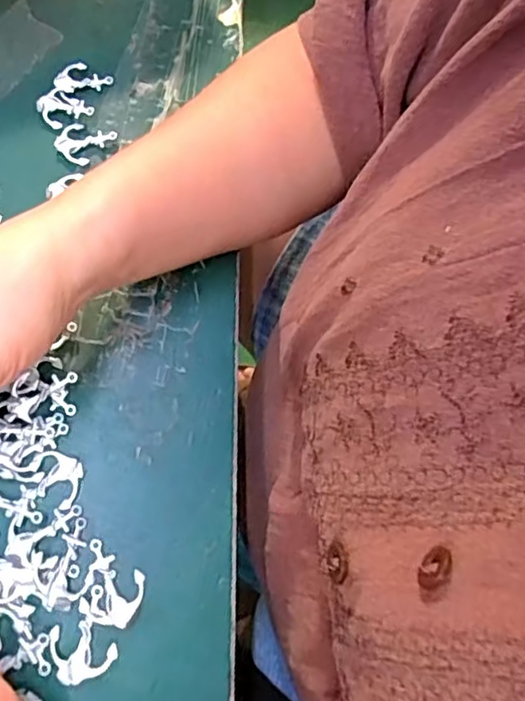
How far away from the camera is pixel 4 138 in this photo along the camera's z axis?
321mm

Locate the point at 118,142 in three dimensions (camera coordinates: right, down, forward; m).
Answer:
(-0.083, -0.121, 0.331)

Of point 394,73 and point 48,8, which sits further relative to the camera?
point 48,8

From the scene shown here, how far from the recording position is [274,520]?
11.62 inches

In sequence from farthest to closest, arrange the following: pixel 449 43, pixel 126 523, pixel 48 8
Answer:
pixel 48 8 > pixel 126 523 > pixel 449 43

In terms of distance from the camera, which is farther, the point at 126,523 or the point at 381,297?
the point at 126,523

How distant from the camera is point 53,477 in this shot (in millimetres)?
278

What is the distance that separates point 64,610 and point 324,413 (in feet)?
0.45

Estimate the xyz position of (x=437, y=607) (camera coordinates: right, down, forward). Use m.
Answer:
(0.045, 0.066, 0.186)

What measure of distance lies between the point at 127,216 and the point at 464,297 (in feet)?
0.42

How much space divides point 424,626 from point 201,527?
12.3cm

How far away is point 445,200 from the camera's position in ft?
0.66

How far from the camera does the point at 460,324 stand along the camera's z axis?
0.630 ft

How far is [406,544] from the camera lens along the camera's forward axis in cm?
20.3

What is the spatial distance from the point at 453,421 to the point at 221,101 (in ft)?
0.58

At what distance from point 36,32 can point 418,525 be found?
13.52 inches

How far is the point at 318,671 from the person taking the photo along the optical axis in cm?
27.6

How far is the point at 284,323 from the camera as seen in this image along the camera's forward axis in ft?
0.92

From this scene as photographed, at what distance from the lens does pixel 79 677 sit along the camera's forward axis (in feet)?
0.85

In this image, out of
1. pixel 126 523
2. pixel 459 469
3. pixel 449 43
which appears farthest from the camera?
pixel 126 523

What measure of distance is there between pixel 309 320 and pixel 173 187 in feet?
0.26

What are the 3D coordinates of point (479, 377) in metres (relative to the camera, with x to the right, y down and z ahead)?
(0.061, 0.006, 0.190)

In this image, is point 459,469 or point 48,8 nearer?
point 459,469
